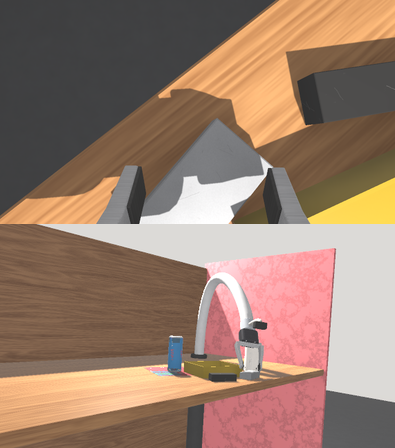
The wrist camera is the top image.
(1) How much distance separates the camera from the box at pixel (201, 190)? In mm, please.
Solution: about 151 millimeters
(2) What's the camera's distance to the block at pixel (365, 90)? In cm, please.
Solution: about 16.5 centimeters
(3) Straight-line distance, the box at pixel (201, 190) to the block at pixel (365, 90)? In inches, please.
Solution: about 4.6 inches
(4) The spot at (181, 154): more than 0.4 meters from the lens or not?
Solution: no
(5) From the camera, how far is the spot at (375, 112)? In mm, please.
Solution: about 164 millimeters
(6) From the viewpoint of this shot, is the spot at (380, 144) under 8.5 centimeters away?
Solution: no
